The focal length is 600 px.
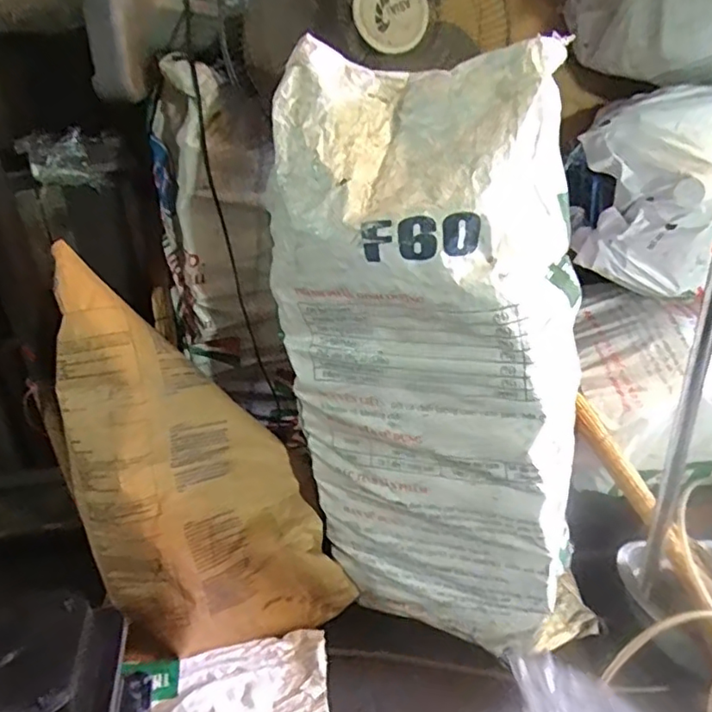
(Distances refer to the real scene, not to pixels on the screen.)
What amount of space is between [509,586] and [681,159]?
702mm

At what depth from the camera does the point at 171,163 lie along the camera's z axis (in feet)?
3.26

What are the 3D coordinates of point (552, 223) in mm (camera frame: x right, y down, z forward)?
(253, -171, 780)

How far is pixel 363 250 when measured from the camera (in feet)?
2.30

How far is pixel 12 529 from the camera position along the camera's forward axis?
3.781ft

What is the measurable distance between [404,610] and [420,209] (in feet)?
2.24

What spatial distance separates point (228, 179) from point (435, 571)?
0.69 metres

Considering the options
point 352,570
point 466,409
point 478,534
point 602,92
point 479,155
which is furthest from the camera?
point 602,92

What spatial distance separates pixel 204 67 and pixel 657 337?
0.87 meters

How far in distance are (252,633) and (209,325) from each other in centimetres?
51.2

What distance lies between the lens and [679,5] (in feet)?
3.16

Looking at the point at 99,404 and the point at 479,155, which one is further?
the point at 99,404

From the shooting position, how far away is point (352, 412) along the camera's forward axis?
2.876 feet

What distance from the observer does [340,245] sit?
0.71 meters

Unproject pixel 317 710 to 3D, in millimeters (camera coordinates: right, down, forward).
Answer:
(-54, 499, 851)

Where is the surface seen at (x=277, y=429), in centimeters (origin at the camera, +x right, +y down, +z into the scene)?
(-16.4, 15.5, 126.9)

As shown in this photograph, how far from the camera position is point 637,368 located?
1.03 meters

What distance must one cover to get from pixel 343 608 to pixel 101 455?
0.47m

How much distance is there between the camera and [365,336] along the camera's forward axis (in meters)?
0.81

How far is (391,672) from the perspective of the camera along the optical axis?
0.98 m

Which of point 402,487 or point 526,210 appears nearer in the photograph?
point 526,210

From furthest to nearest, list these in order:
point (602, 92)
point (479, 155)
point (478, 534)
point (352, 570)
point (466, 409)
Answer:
point (602, 92) > point (352, 570) > point (478, 534) > point (466, 409) > point (479, 155)

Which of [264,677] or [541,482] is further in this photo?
[264,677]
